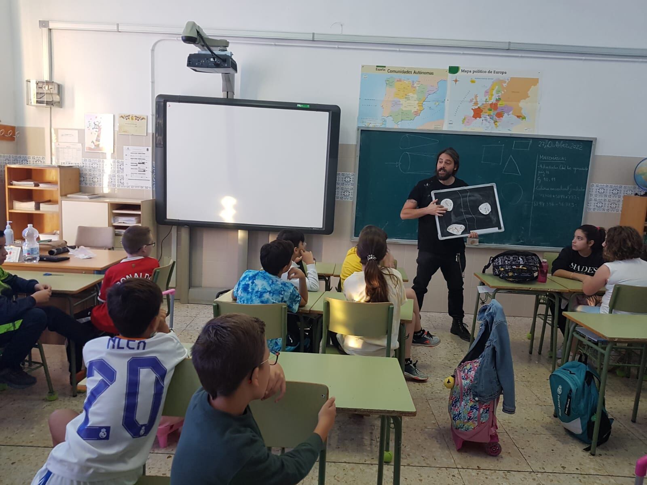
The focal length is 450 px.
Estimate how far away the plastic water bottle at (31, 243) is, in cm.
342.8
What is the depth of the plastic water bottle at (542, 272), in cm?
368.8
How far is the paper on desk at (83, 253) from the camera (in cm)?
372.7
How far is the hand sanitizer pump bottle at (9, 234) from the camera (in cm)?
340.8
